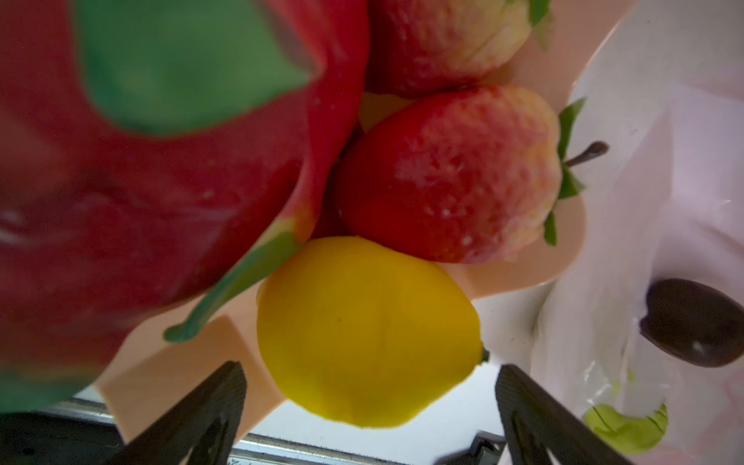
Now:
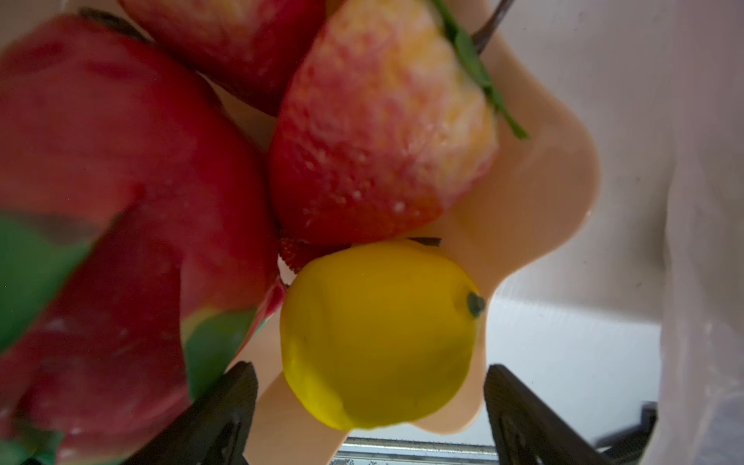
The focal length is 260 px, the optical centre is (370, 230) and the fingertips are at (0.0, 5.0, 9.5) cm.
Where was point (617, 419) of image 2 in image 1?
[453, 443]
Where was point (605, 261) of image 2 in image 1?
[503, 315]
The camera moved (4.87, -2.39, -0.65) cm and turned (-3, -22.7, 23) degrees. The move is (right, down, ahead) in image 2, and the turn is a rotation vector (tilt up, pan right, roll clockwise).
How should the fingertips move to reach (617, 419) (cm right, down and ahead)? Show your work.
Match in image 1: (453, 443)
Lens distortion: small, but non-square pixels can throw off triangulation
Depth by eye ~ 20.8 cm
Right of the camera ~ 19.9 cm
Down from the camera ~ 14.2 cm
From the fingertips = (right, down, depth) - fingertips = (19.9, 14.2, 20.8) - (0.0, 5.0, 9.5) = (19.9, 9.2, 11.3) cm
Between the fingers? no
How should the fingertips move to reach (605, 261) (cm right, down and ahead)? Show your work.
Match in image 1: (503, 315)
Lens distortion: small
Without the rotation = (503, 315) rotated by (3, 22.7, -23) degrees = (706, 224)
Shift in x = 706 - 605 = 101 px
Pixels from centre = 706 - 370 = 336 px
Depth = (focal length * move right - pixels from centre * move ahead) / shift = (260 * 4.87 - 336 * (-0.65)) / 101 = (1266.2 - (-218.4)) / 101 = 1484.6 / 101 = 14.7 cm
Right of the camera ~ 13.3 cm
Down from the camera ~ 1.6 cm
From the fingertips = (right, down, depth) - fingertips = (13.3, 1.6, 14.7) - (0.0, 5.0, 9.5) = (13.3, -3.4, 5.2) cm
Between the fingers? no
